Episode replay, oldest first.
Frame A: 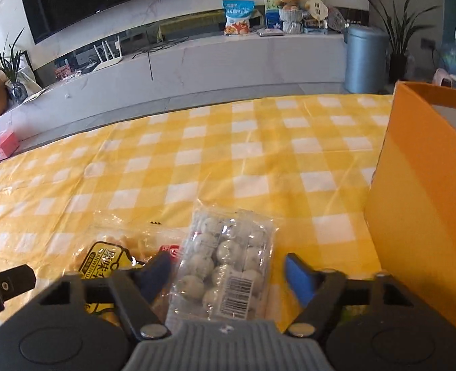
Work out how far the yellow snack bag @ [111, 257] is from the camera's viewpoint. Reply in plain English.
The range from the camera to the yellow snack bag @ [111, 257] is 153 millimeters.
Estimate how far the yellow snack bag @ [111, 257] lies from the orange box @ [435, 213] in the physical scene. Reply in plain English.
Straight-line distance, the orange box @ [435, 213] to the yellow snack bag @ [111, 257]: 191 millimeters.
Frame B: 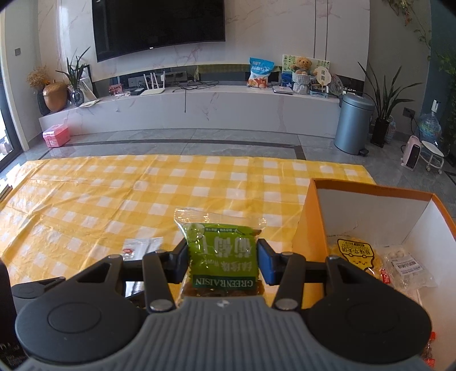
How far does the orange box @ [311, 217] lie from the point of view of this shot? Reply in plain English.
The orange box @ [311, 217] sits 202 millimeters from the camera.
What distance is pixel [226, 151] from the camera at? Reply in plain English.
In camera coordinates, pixel [226, 151] has a depth of 1326 millimeters.
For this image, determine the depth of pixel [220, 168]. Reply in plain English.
Pixel [220, 168] lies at roughly 443 millimeters from the camera.
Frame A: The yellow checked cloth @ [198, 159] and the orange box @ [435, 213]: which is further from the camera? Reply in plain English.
Between the yellow checked cloth @ [198, 159] and the orange box @ [435, 213], the greater distance from the camera belongs to the yellow checked cloth.
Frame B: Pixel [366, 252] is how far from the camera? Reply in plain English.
The distance from the camera to pixel [366, 252] is 226 millimeters.
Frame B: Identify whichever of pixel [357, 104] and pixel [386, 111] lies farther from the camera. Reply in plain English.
Of the two, pixel [357, 104] and pixel [386, 111], the farther is pixel [386, 111].
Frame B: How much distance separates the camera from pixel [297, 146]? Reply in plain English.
The scene depth at pixel [297, 146] is 1362 millimeters.
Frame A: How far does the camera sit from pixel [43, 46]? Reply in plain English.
The z-distance from the camera to pixel [43, 46] is 1322 millimeters.
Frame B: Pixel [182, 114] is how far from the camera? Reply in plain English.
The range from the camera to pixel [182, 114] is 1541 millimeters.
